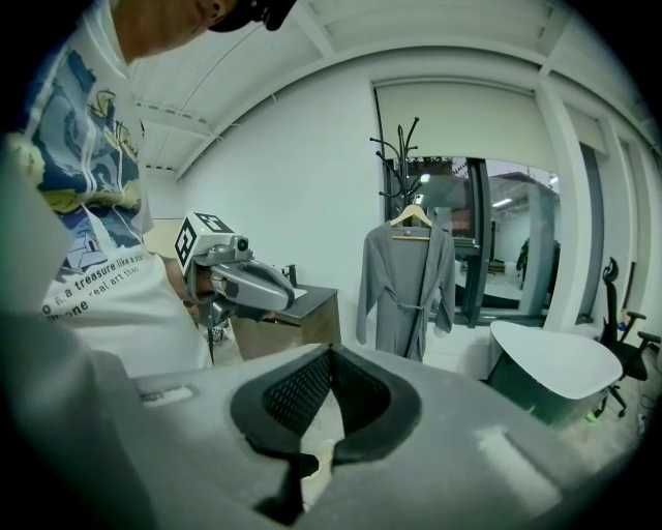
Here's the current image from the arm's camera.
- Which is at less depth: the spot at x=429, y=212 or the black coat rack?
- The black coat rack
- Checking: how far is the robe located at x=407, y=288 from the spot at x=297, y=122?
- 1568 millimetres
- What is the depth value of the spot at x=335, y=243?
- 1081 millimetres
